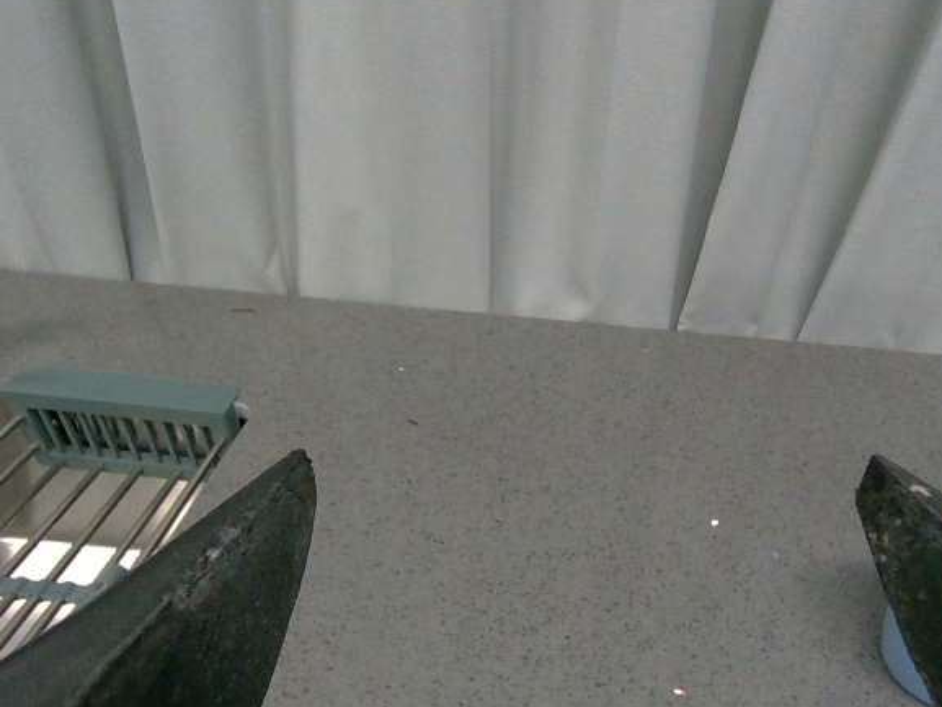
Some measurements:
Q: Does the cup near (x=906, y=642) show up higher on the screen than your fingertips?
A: no
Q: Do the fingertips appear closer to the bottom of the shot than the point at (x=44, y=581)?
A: no
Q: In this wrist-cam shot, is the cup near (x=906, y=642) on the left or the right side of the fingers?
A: right
